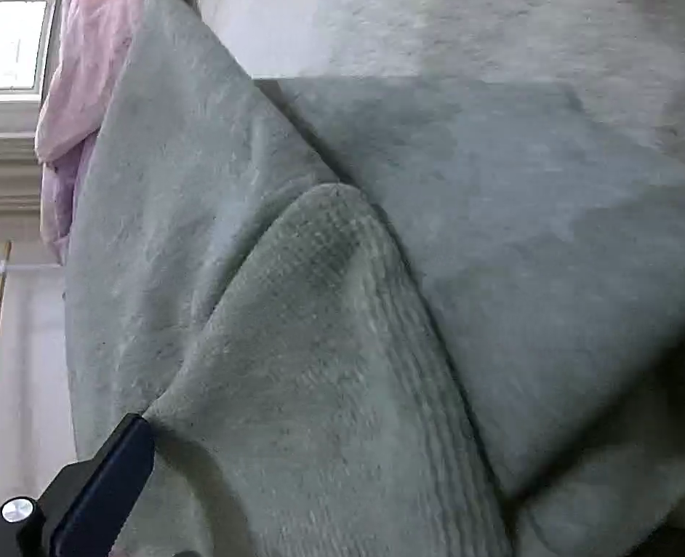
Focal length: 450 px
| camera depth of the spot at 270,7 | 0.248 m. |
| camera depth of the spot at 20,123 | 2.466 m. |
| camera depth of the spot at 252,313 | 0.097 m. |
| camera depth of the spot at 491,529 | 0.070 m. |
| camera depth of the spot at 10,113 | 2.387 m. |
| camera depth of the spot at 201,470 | 0.107 m. |
